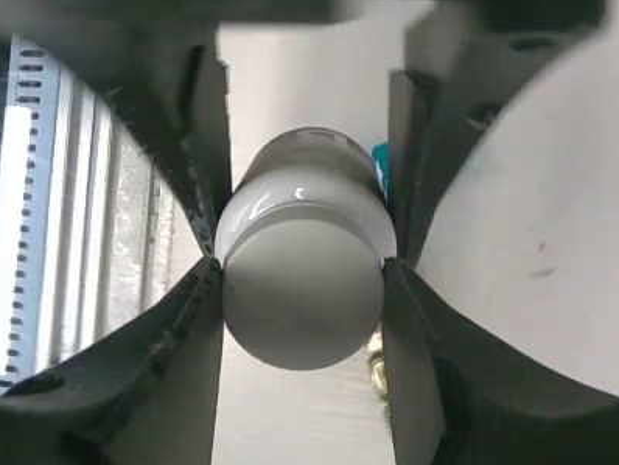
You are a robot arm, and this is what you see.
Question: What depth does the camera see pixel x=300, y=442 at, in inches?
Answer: 15.3

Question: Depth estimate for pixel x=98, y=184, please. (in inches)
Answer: 15.9

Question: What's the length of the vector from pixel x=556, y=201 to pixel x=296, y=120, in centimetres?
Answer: 16.6

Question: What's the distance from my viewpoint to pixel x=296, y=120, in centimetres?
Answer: 38.0

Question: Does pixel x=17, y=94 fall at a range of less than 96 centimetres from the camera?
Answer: Yes.

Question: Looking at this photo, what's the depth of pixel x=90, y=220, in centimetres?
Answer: 40.5

